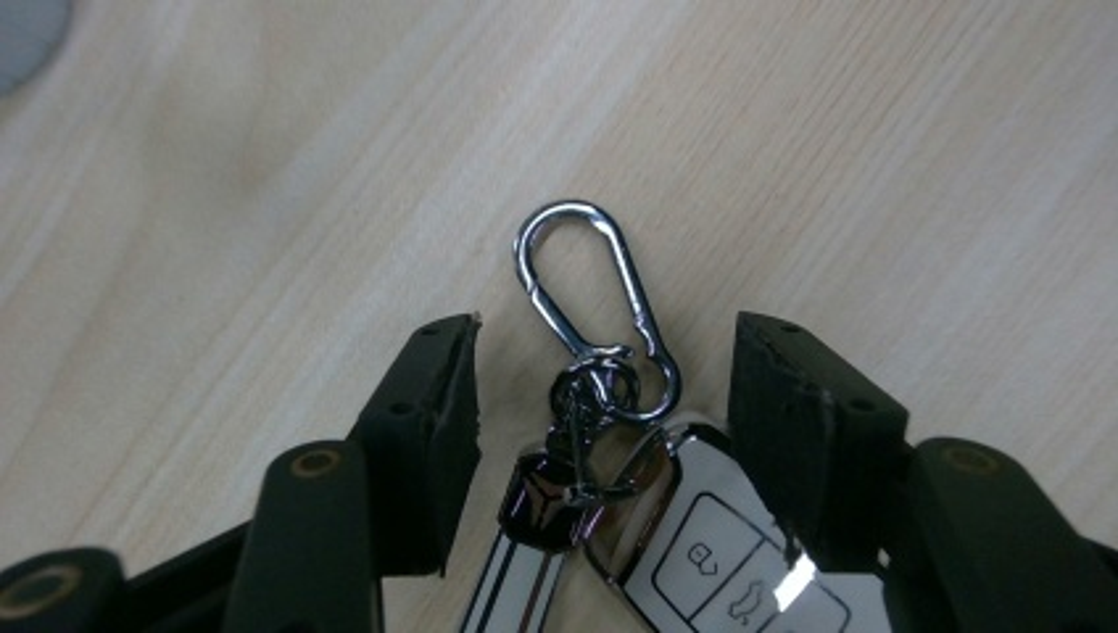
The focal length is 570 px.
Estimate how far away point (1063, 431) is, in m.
0.113
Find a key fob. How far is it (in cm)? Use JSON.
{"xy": [684, 547], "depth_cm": 10.2}
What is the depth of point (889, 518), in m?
0.066
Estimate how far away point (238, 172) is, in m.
0.119
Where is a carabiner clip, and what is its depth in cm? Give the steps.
Location: (573, 209)
Edge pixels: (545, 206), (652, 421)
Size in the image = √((652 − 545)² + (421 − 206)²) = 240 px
Physical size ≈ 4.7 cm
Depth = focal length × physical size ÷ size in the image = 570 × 4.7 ÷ 240 = 11.2 cm
